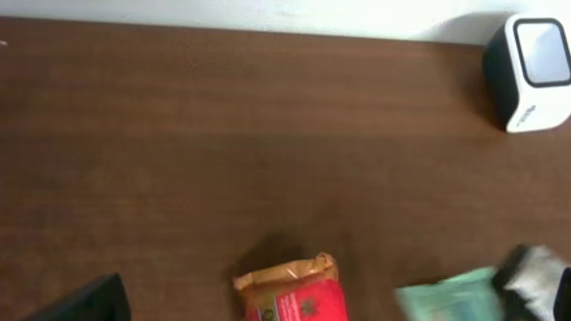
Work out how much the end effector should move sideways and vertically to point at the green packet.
9.7 cm to the right; 23.6 cm down

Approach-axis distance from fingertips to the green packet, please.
Roughly 21.6 cm

